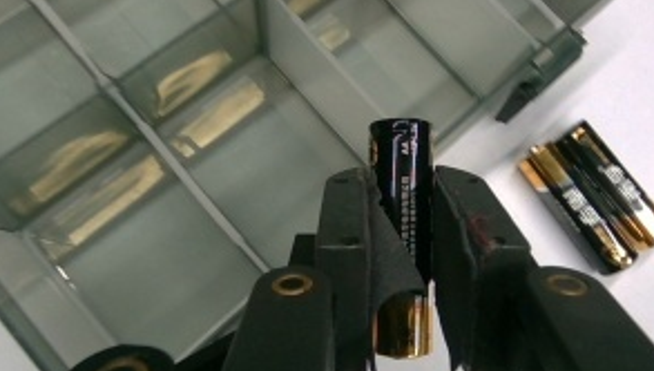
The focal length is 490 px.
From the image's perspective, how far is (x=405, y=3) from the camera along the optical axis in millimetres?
169

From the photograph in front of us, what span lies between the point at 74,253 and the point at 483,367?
0.129m

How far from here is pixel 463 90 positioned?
17.3cm

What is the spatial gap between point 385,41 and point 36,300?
14.0cm

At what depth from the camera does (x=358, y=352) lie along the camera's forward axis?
74 mm

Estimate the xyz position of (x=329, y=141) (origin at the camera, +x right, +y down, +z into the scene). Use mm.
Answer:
(1, -15, 165)

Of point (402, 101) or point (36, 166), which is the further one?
point (402, 101)

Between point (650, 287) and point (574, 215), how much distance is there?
0.142 ft

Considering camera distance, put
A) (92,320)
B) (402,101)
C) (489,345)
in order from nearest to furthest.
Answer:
(489,345) → (92,320) → (402,101)

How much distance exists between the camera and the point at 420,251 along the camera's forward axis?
0.091 m

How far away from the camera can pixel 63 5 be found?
6.58 inches

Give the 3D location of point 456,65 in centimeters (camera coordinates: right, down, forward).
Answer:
(4.6, -4.2, 17.0)

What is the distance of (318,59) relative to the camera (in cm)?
13.3

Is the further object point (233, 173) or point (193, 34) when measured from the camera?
point (233, 173)

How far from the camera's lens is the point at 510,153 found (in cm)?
17.1

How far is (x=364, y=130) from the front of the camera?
5.60 inches

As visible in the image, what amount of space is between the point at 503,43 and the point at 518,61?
0.041 feet

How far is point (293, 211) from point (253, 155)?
0.90 inches

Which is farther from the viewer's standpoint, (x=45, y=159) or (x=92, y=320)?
(x=92, y=320)

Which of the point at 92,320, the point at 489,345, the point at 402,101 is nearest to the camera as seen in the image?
the point at 489,345

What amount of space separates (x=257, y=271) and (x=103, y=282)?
0.046m

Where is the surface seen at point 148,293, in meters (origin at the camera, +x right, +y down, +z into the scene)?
(-0.054, 0.033, 0.150)

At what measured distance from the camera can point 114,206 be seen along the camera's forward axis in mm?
155
